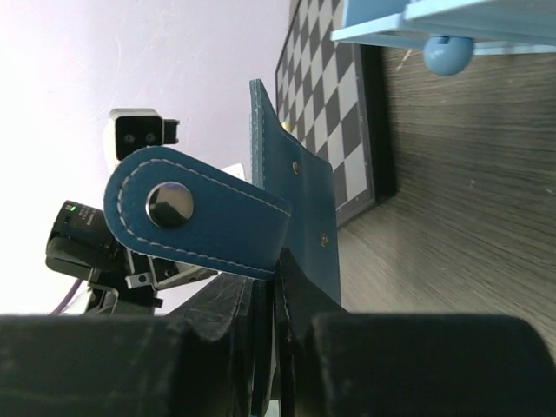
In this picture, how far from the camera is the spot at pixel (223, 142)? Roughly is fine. around 74 cm
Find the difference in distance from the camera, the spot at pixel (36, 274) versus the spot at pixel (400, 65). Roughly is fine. around 49 cm
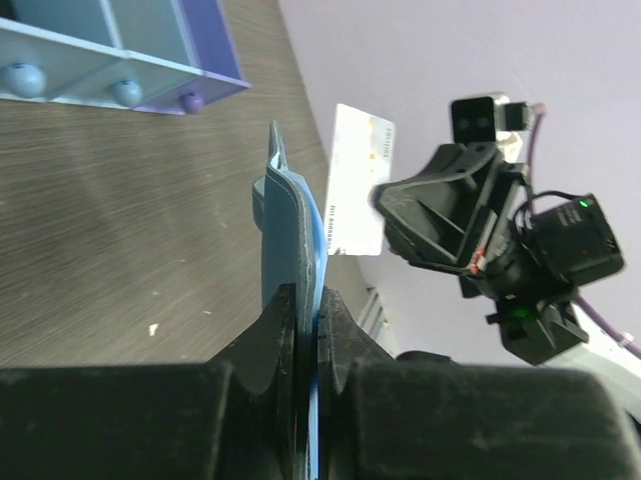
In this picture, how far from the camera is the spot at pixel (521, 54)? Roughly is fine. around 66 cm
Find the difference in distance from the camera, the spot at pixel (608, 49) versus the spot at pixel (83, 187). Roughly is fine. around 34 cm
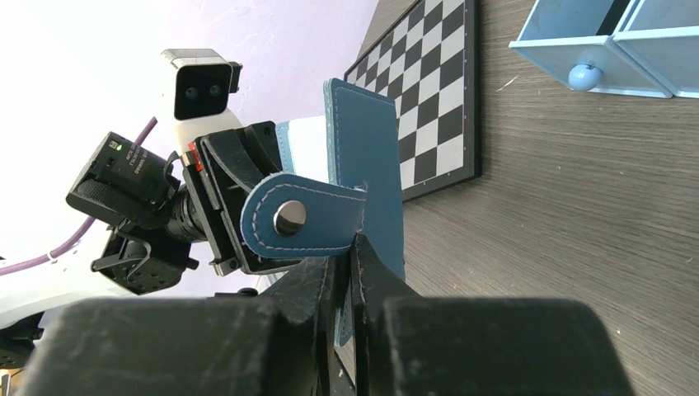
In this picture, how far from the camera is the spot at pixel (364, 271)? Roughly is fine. around 10 cm
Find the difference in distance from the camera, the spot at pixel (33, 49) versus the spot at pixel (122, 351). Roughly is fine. around 55 cm
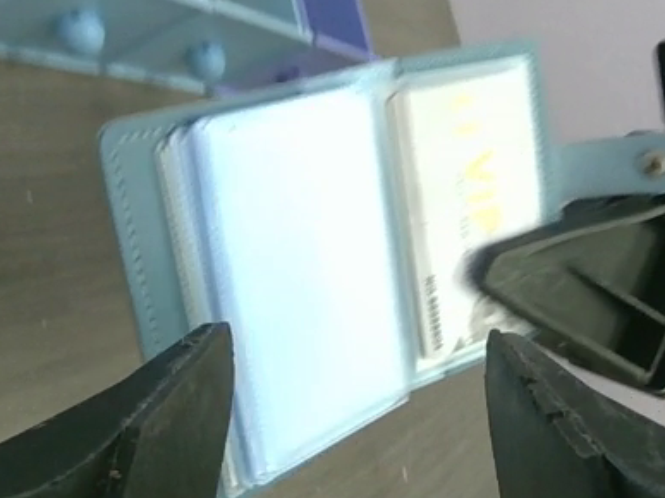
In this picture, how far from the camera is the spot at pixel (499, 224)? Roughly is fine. around 24 cm
